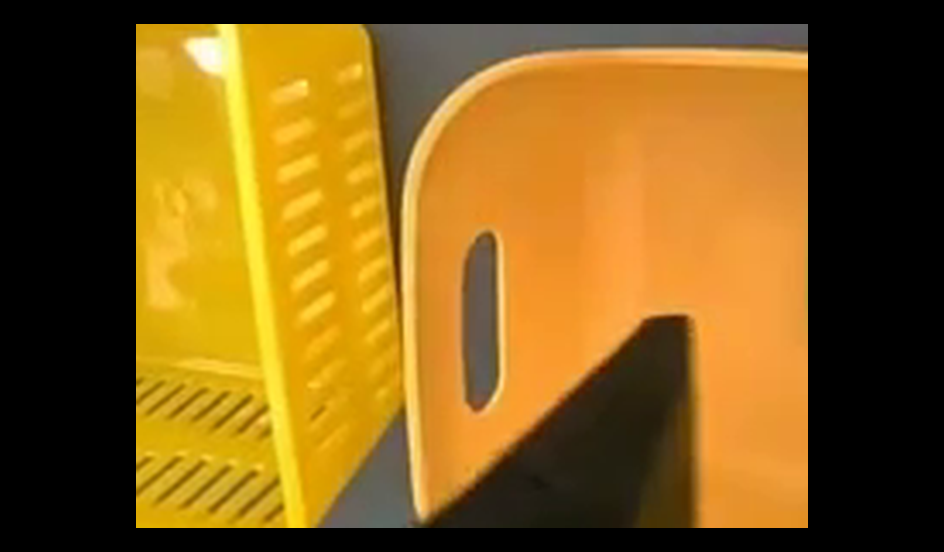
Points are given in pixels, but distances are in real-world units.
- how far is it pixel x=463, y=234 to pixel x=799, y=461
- ~84 millimeters
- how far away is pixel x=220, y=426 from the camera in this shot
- ~279 millimeters
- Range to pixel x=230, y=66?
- ~193 millimeters
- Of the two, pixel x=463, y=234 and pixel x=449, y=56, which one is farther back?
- Pixel x=449, y=56
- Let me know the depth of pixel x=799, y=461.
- ~218 millimeters
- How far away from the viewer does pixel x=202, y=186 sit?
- ~282 millimeters
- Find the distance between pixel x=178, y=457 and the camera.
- ~270 millimeters
